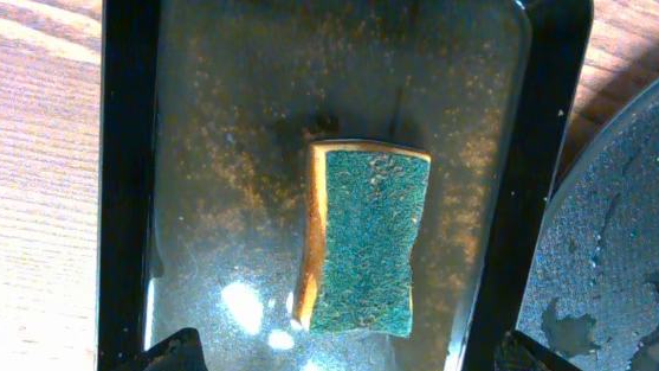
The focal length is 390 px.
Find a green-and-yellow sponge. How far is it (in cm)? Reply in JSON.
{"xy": [367, 177], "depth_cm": 16.8}
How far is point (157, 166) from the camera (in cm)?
18.2
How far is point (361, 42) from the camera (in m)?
0.182
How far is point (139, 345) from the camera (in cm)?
19.4
